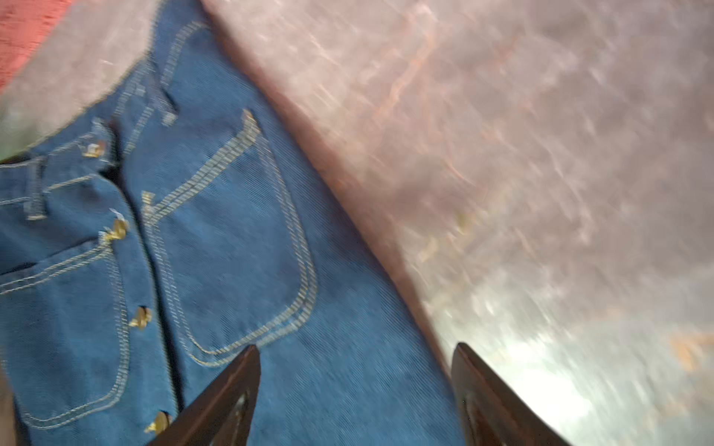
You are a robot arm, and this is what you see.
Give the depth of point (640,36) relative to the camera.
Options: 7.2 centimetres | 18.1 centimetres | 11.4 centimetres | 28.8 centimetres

11.4 centimetres

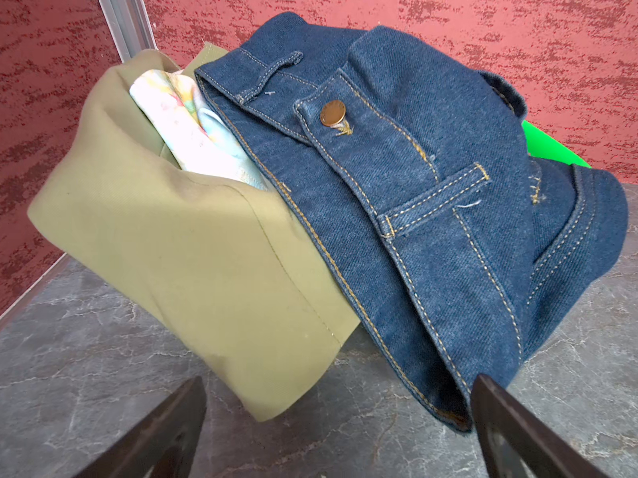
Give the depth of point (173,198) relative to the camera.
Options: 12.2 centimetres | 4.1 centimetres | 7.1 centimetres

12.2 centimetres

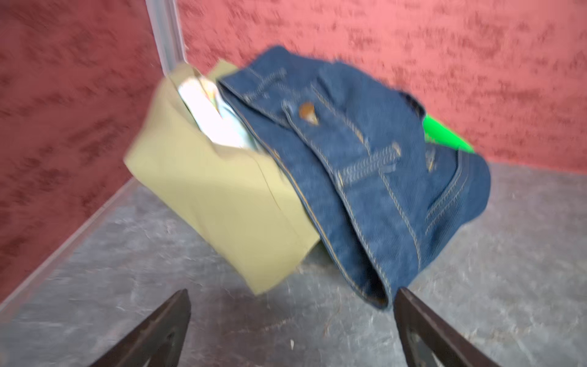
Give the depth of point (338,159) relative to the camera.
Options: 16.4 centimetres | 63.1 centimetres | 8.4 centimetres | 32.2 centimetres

16.4 centimetres

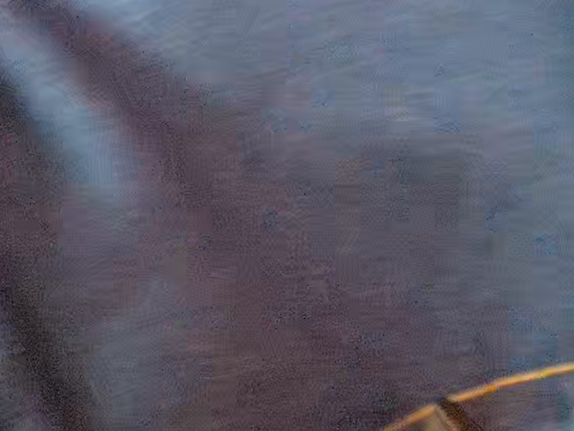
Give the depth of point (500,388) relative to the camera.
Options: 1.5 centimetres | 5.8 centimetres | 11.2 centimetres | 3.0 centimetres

11.2 centimetres

